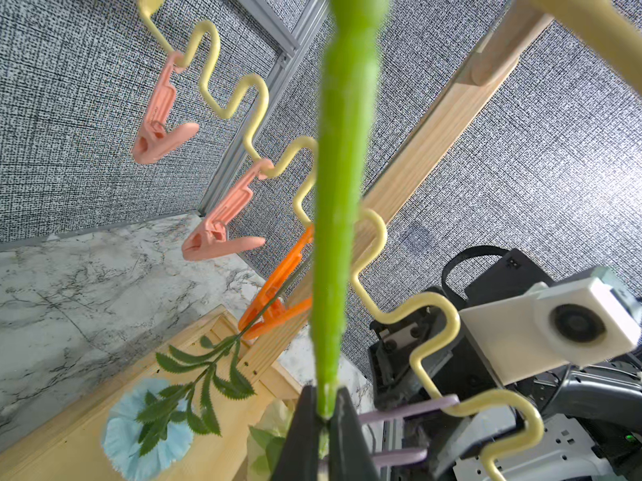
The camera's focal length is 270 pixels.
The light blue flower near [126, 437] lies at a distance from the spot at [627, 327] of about 30.2 centimetres.
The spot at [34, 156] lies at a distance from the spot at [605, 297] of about 59.9 centimetres.
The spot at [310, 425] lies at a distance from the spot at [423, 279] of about 66.7 centimetres.
